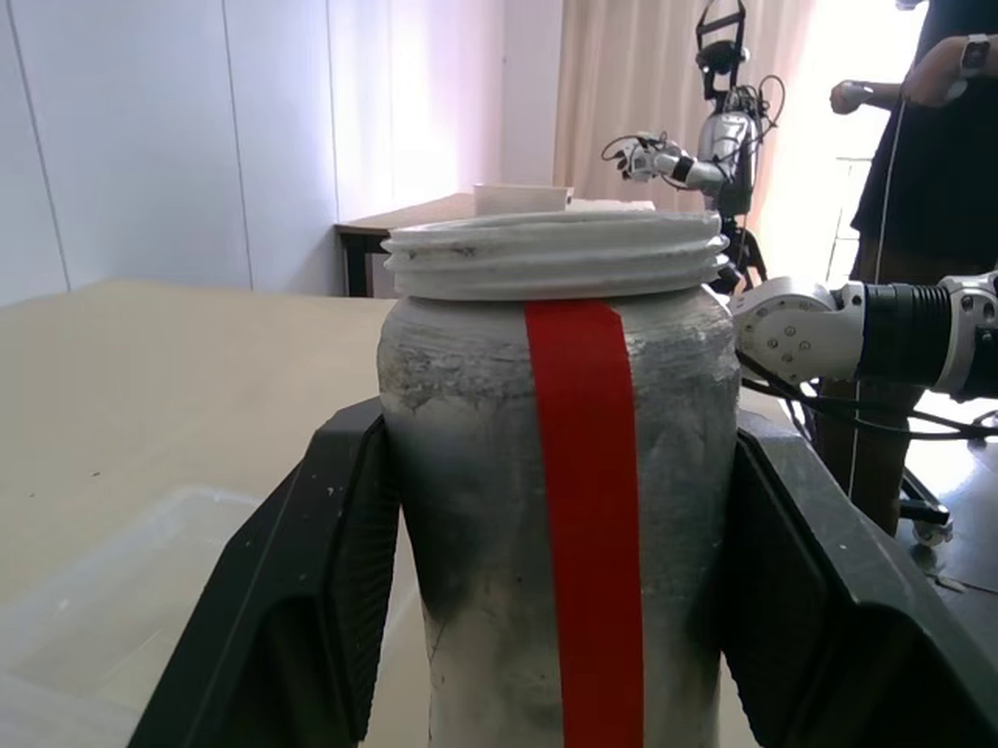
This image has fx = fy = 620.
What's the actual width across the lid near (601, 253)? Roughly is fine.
Around 1 centimetre
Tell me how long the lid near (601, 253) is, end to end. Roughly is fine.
Around 4 centimetres
